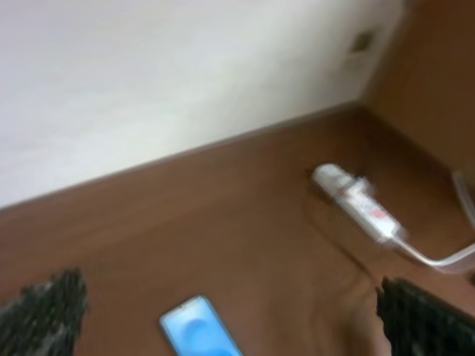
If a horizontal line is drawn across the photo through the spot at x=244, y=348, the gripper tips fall above it.
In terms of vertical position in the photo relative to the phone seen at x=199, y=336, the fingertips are further up.
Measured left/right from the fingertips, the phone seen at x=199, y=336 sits 5.4 cm to the left.
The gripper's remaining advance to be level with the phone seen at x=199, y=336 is 23.4 cm.
